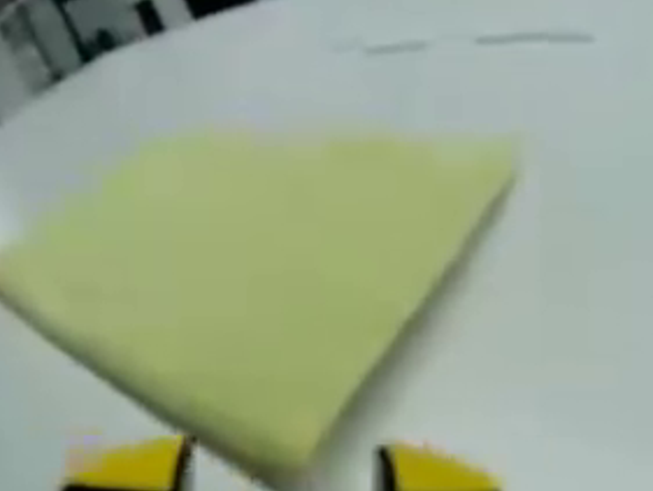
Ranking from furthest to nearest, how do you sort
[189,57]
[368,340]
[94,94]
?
[94,94] → [189,57] → [368,340]

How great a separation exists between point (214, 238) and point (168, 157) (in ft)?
0.631

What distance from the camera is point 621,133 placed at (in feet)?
0.815

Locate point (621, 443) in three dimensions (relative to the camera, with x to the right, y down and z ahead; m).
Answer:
(0.095, 0.063, 0.126)

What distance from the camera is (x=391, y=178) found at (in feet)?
0.946

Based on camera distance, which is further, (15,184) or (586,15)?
(15,184)

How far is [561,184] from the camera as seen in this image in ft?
0.767

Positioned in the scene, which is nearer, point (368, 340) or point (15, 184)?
point (368, 340)

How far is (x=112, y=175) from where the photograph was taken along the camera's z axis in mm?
463

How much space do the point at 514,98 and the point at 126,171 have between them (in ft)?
1.204

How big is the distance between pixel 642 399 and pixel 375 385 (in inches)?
3.92

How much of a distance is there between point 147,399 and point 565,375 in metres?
0.175

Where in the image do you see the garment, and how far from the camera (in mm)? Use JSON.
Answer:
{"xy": [252, 257], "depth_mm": 269}

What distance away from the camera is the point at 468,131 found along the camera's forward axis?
308 mm

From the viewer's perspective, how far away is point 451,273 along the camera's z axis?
0.699ft

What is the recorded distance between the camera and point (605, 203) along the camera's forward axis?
0.211 metres

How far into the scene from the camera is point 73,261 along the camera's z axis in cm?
33.5

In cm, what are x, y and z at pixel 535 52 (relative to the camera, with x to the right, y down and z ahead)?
(18.9, -16.6, 37.9)
